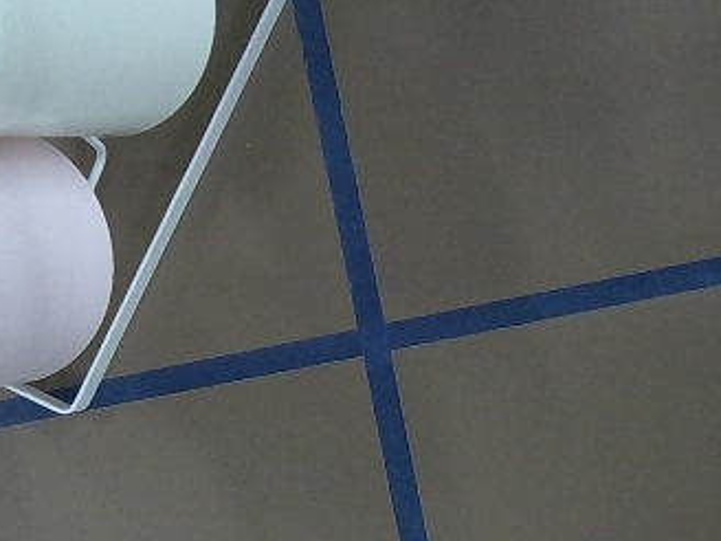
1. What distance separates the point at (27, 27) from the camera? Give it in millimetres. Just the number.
231
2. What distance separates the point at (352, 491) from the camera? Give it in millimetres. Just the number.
365
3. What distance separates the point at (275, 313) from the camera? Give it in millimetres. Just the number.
371
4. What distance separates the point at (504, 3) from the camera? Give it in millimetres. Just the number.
373
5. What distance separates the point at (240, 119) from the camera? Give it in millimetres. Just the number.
377
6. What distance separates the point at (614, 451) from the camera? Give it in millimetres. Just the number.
358
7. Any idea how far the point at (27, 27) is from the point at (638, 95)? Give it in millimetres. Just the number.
219
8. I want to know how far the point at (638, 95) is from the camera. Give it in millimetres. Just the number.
367
